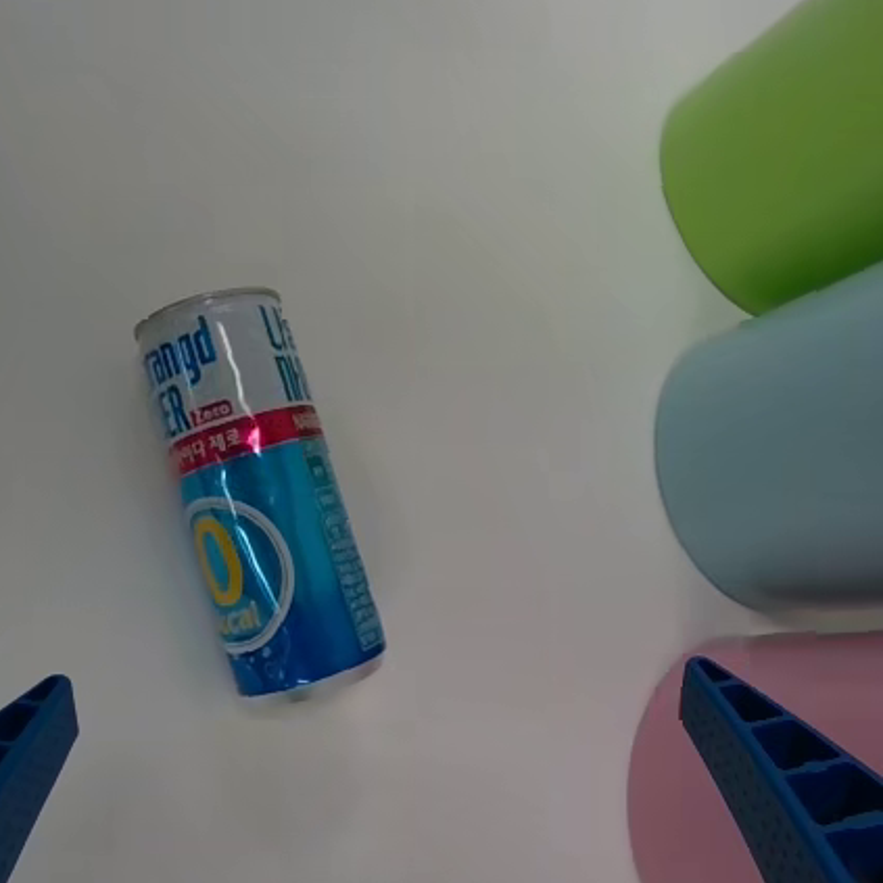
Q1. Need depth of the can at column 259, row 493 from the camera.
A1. 10.2in.

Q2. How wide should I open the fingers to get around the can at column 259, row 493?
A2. 2.0in.

